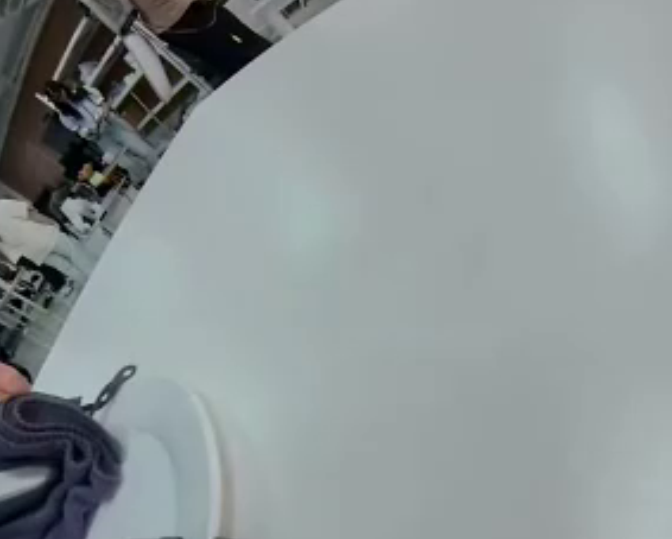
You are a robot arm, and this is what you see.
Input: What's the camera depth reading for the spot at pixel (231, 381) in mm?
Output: around 153 mm
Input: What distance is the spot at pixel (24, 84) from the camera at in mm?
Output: around 4028 mm
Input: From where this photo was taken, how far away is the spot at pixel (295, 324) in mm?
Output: around 156 mm
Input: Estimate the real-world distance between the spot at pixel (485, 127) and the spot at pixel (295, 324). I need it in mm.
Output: around 123 mm
